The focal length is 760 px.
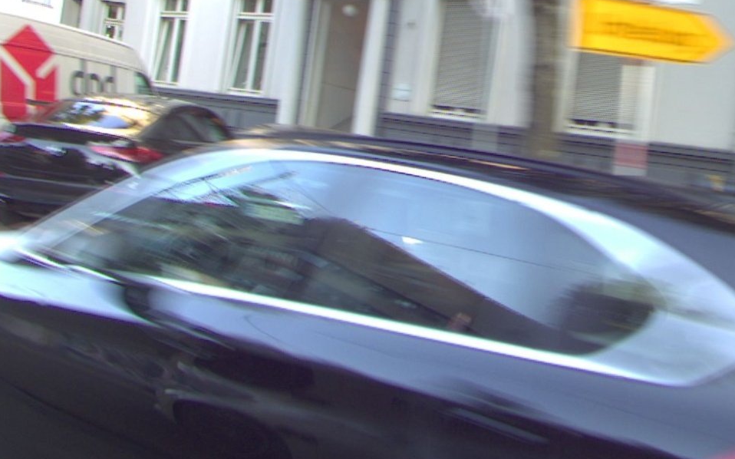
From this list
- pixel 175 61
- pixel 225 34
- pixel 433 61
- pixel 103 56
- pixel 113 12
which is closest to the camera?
pixel 103 56

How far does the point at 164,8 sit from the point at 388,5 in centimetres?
741

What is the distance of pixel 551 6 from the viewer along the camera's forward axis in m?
6.32

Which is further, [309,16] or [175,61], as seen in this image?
[175,61]

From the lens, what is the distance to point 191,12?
59.0ft

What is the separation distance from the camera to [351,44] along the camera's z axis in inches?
649

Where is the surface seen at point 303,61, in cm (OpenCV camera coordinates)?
(-127, -330, 1553)

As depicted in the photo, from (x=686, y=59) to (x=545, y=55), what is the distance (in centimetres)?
186

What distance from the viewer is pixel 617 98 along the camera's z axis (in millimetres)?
11517

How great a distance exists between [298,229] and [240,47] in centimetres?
1419

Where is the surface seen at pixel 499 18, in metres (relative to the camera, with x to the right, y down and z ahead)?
(0.90, -1.39, 5.04)

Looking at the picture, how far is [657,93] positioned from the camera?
10969 millimetres

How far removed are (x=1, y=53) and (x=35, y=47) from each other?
2.43 ft

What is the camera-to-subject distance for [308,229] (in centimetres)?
403

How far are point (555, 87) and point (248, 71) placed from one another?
488 inches

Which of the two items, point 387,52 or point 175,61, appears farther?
point 175,61

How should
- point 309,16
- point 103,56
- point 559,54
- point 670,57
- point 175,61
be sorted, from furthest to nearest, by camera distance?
point 175,61, point 309,16, point 103,56, point 559,54, point 670,57

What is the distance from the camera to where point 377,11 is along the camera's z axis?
14016 mm

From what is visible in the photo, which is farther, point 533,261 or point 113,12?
point 113,12

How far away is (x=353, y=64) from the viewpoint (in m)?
16.7

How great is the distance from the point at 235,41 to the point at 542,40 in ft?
39.8

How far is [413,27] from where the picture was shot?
13.9m

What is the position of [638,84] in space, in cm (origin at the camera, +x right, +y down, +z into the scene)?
(425, -218, 1132)
